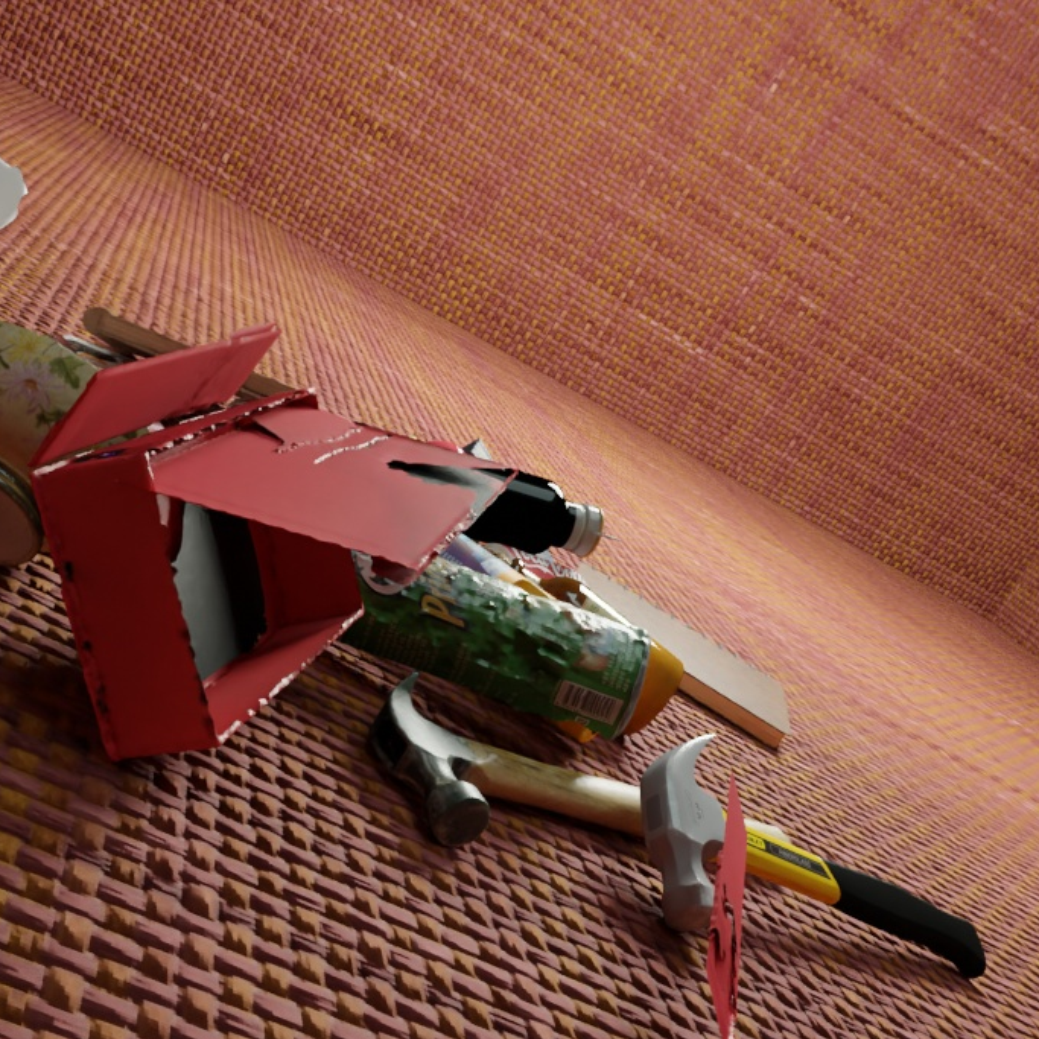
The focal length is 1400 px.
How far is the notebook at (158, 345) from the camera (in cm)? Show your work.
Edge pixels: (81, 319), (269, 396)
Actual span parallel to the image plane ~ 16.6 cm
Span in the image = sqrt((269 - 81)**2 + (396 - 319)**2) = 203 px
Distance from the camera = focal length * actual span / span in the image = 1400 * 16.6 / 203 = 114.5 cm
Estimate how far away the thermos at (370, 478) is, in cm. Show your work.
Edge pixels: (272, 459), (475, 519)
Actual span parallel to the image plane ~ 16.7 cm
Span in the image = sqrt((475 - 272)**2 + (519 - 459)**2) = 212 px
Distance from the camera = focal length * actual span / span in the image = 1400 * 16.7 / 212 = 110.3 cm
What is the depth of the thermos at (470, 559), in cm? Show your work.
Edge pixels: (359, 556), (594, 736)
Actual span parallel to the image plane ~ 19.8 cm
Span in the image = sqrt((594 - 359)**2 + (736 - 556)**2) = 296 px
Distance from the camera = focal length * actual span / span in the image = 1400 * 19.8 / 296 = 93.6 cm
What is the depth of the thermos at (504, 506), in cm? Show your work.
Edge pixels: (390, 468), (604, 517)
Actual span parallel to the image plane ~ 16.8 cm
Span in the image = sqrt((604 - 390)**2 + (517 - 468)**2) = 220 px
Distance from the camera = focal length * actual span / span in the image = 1400 * 16.8 / 220 = 106.9 cm
